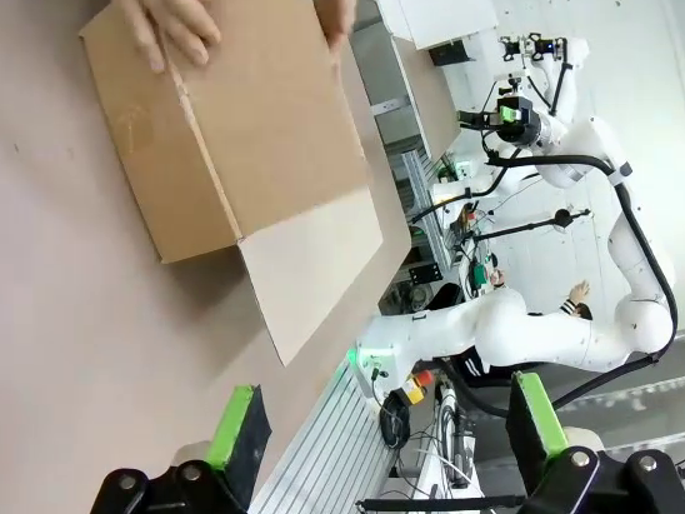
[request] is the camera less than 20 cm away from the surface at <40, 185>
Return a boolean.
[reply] False
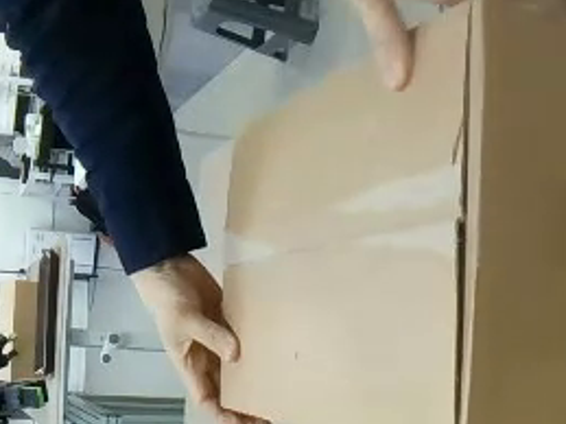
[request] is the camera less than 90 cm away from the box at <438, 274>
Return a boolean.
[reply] True
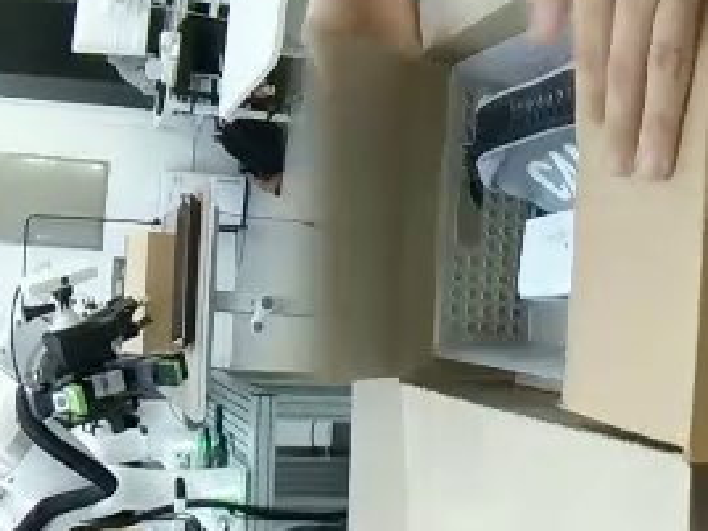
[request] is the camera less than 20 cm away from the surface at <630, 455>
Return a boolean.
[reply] False
